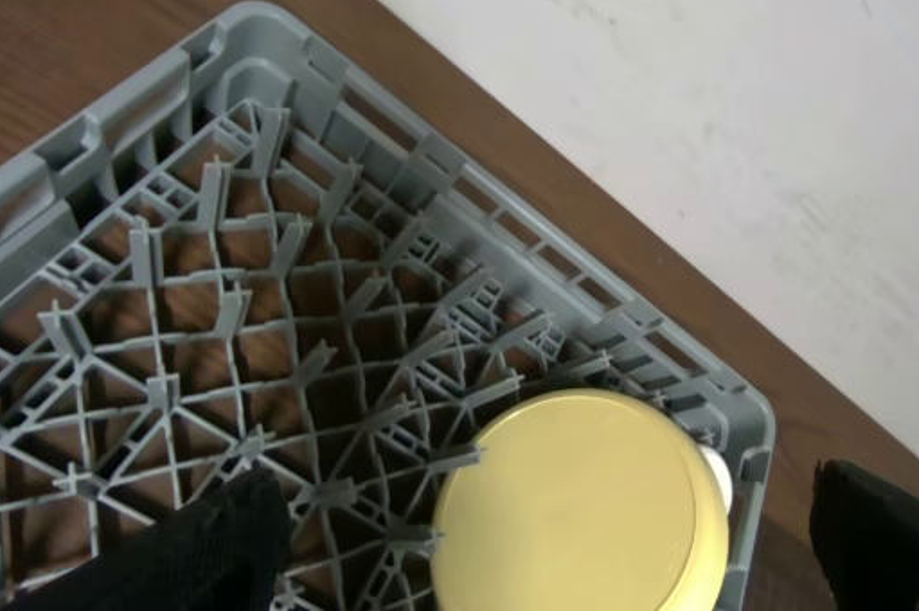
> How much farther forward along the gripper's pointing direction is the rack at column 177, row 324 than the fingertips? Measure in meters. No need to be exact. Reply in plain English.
The fingertips would come level with the rack at column 177, row 324 after a forward move of 0.24 m.
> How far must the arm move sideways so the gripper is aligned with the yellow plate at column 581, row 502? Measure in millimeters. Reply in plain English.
The off-center distance of the yellow plate at column 581, row 502 from the gripper centerline is 23 mm right.
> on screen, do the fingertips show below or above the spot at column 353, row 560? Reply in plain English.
The fingertips appear above the spot at column 353, row 560 in the frame.
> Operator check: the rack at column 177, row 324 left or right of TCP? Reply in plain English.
To reach the rack at column 177, row 324, the hand has to go left.
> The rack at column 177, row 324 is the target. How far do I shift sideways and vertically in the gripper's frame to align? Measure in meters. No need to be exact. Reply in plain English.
To line the gripper up with the rack at column 177, row 324 in its own frame, it should move 0.23 m left and 0.11 m down.
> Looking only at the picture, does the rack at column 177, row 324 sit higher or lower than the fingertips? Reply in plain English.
In the picture, the rack at column 177, row 324 appears higher than the fingertips.
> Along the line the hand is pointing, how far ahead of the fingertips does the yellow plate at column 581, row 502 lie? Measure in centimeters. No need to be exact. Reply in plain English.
Projected onto the approach axis, the distance from the fingertips to the yellow plate at column 581, row 502 comes to 18 cm.
